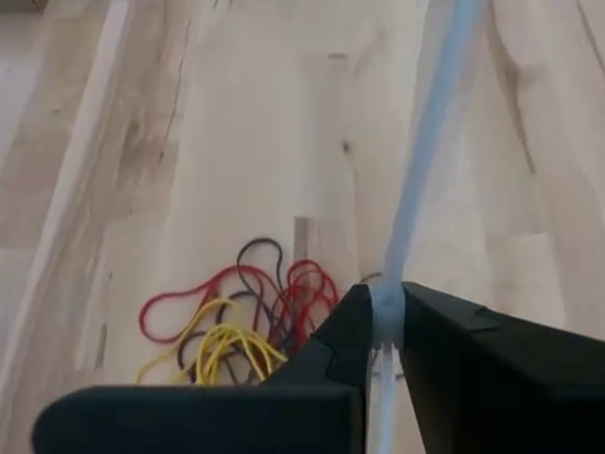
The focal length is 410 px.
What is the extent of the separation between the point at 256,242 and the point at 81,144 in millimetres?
164

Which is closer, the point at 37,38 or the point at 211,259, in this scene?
the point at 211,259

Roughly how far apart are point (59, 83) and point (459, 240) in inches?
13.60

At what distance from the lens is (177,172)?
0.31m

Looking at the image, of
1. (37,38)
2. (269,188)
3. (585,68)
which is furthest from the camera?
(37,38)

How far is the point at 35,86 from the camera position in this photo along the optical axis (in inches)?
14.10

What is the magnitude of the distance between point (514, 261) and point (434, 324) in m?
0.22

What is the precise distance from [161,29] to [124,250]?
0.21 m

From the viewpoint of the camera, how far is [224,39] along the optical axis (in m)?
0.36

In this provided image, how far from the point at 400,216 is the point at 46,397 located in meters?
0.25

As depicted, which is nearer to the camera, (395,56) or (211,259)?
(211,259)

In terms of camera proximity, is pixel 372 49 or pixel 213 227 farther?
pixel 372 49

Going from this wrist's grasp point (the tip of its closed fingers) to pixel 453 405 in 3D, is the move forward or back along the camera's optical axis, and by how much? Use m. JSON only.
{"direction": "back", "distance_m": 0.055}

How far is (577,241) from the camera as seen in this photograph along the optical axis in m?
0.26

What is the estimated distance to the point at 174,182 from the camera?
30.9 cm

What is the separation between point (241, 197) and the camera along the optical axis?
0.30 metres

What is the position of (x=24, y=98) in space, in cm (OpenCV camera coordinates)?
(-22.6, -10.4, 35.3)

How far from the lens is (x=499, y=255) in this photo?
265mm

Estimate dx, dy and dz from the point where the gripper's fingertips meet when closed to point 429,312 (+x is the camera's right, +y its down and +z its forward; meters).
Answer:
(0.004, -0.003, -0.030)

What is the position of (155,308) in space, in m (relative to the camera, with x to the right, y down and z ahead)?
(-0.094, 0.052, 0.271)

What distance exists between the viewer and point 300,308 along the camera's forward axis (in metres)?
0.26

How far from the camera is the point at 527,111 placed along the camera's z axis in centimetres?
31.0

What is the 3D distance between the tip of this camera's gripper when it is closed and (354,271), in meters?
0.16

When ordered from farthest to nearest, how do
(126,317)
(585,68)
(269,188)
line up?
(585,68)
(269,188)
(126,317)

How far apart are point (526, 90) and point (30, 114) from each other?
1.319 ft

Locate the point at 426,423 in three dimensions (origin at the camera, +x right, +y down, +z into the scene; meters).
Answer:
(0.021, 0.033, 0.066)

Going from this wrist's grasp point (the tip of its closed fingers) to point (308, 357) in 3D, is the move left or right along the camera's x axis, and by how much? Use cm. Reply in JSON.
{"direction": "left", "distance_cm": 2.0}
